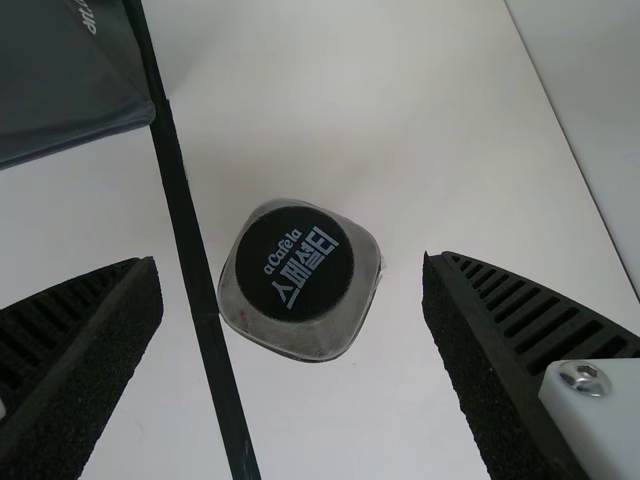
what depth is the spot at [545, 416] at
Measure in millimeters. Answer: 61 mm
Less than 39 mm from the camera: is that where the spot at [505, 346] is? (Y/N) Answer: N
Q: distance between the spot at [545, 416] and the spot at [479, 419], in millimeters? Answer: 19 mm
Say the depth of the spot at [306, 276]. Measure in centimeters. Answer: 12.6 cm
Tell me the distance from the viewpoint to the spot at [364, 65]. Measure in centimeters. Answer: 32.8 cm
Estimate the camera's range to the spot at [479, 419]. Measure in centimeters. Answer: 7.8 cm
